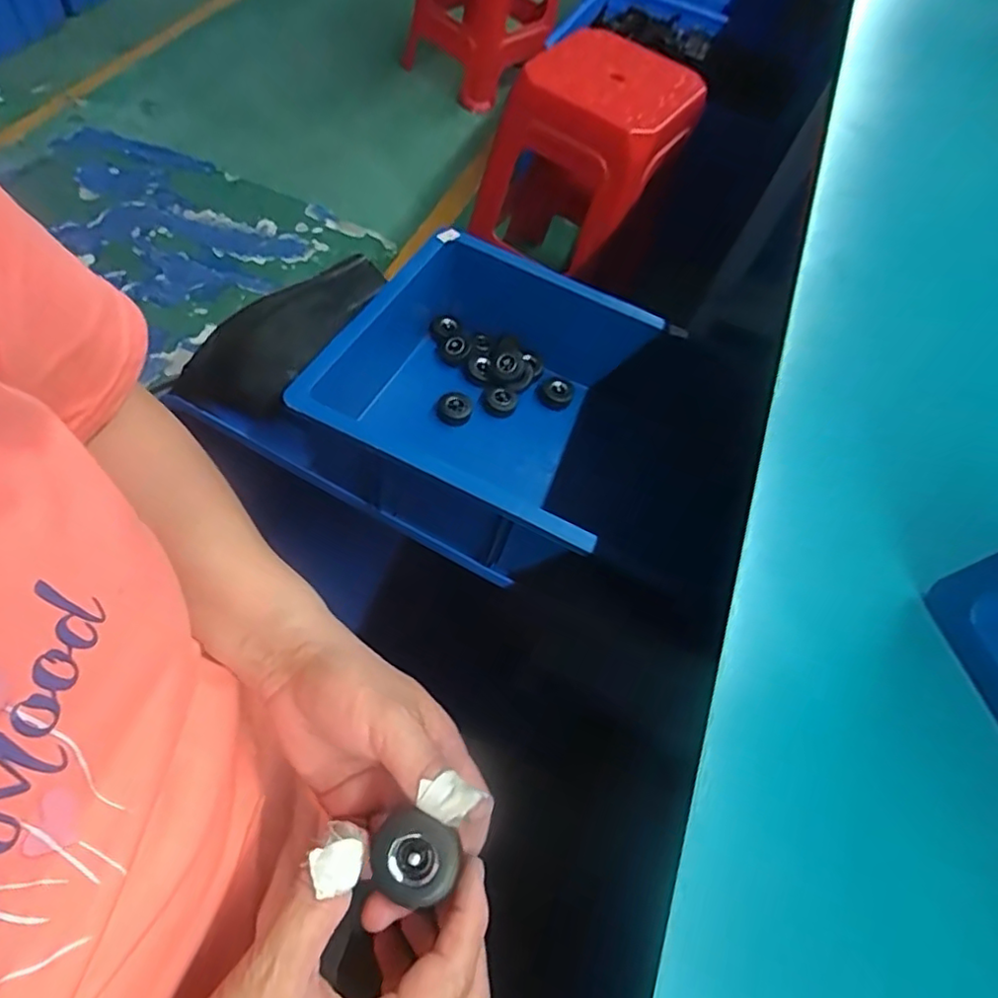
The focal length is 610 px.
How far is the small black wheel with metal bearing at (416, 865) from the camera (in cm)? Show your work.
Edge pixels: (414, 807), (414, 911)
True size ≈ 4.4 cm
Size in pixels = 911 - 807 = 104 px
Distance = focal length · true size / size in pixels = 610 · 4.4 / 104 = 25.8 cm
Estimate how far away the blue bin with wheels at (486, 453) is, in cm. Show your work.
Edge pixels: (345, 329), (600, 545)
True size ≈ 33.4 cm
Size in pixels = √((600 - 345)² + (545 - 329)²) = 334 px
Distance = focal length · true size / size in pixels = 610 · 33.4 / 334 = 61.0 cm
